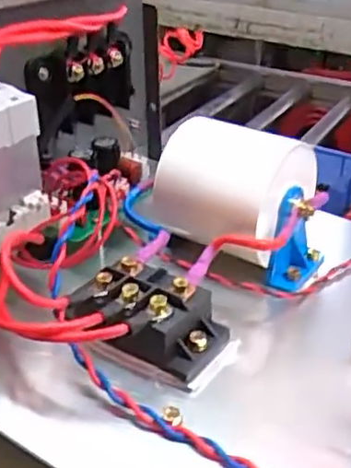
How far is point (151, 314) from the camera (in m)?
0.28
